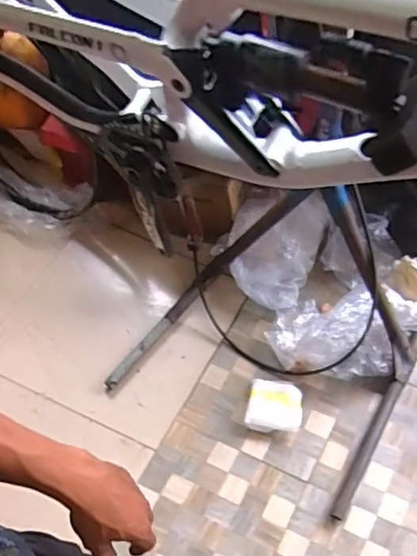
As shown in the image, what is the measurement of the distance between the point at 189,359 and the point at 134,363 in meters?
0.16

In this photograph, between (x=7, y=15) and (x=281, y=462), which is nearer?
(x=7, y=15)

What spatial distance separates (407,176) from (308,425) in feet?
3.12

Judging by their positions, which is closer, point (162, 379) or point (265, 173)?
point (265, 173)

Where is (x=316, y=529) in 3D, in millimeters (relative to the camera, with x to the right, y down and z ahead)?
(275, 642, 1279)

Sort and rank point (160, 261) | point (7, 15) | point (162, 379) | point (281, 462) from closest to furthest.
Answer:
1. point (7, 15)
2. point (281, 462)
3. point (162, 379)
4. point (160, 261)

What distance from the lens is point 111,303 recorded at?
5.717ft

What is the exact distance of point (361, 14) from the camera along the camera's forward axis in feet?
1.93

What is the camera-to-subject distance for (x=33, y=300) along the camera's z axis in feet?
5.74

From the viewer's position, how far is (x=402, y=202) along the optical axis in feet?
5.66

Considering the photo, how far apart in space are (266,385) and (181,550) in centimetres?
50.1

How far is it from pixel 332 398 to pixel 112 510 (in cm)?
109.4

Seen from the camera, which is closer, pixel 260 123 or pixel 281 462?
pixel 260 123

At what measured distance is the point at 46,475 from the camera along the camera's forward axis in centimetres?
49.1

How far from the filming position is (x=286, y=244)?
172.7 centimetres

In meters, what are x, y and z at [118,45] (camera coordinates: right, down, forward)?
(-0.101, -0.265, 0.763)

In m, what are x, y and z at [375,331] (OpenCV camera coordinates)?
(0.469, 0.155, 1.497)

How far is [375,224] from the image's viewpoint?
1621mm

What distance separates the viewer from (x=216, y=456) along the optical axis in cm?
142.4

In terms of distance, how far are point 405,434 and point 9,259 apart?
132.5 cm

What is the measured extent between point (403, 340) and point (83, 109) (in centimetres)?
102.5

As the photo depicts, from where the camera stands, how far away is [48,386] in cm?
156.8

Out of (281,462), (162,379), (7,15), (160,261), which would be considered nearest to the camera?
(7,15)
